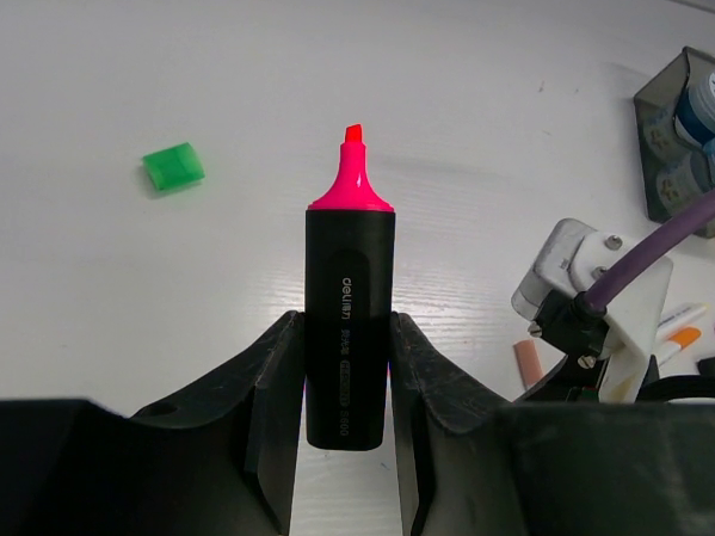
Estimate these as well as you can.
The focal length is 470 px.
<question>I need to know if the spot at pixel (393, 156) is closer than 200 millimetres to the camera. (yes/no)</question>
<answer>no</answer>
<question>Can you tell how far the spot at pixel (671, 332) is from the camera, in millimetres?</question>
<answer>370 millimetres</answer>
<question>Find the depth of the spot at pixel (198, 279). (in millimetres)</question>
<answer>285 millimetres</answer>
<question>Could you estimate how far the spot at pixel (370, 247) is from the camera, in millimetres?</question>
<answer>140 millimetres</answer>
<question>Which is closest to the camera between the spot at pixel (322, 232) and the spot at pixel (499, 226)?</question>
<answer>the spot at pixel (322, 232)</answer>
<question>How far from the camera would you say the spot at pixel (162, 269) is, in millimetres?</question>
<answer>281 millimetres</answer>
